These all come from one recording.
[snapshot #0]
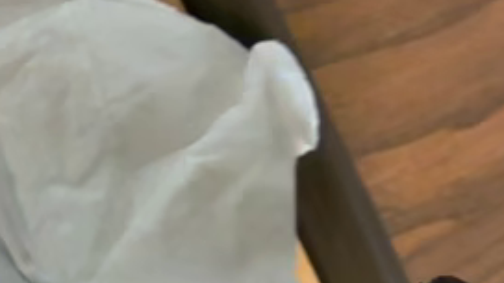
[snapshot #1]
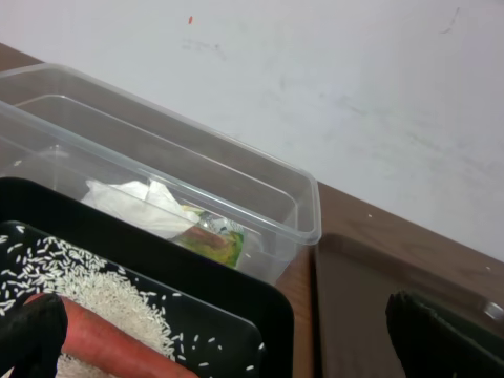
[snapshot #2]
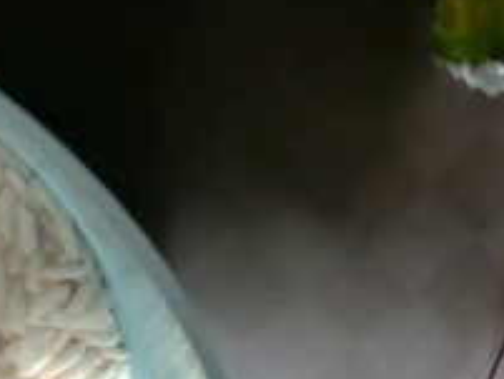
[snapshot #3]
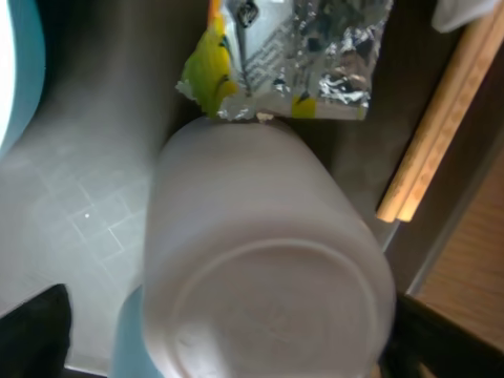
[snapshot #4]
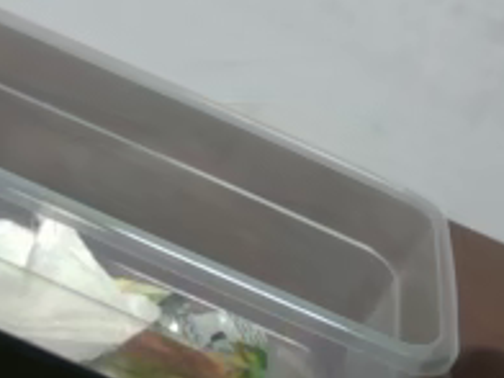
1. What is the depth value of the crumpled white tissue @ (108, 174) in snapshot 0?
10.9 cm.
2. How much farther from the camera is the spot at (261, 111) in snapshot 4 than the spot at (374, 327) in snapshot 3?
54.1 cm.
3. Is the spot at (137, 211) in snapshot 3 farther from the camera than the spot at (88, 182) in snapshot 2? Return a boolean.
True
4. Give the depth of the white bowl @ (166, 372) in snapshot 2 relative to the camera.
10.8 cm.
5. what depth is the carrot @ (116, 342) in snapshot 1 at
21.0 cm.
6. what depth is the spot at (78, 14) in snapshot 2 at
10.5 cm.
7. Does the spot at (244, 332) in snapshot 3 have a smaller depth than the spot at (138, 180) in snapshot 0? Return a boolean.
True
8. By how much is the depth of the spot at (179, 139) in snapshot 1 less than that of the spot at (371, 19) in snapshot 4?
18.7 cm.
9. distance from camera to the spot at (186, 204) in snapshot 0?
10.7 cm.
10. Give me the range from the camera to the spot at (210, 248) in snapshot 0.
10.8 cm.
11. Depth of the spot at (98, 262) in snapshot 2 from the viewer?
10.5 cm.
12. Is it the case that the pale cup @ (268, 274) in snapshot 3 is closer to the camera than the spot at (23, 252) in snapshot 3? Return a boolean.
True
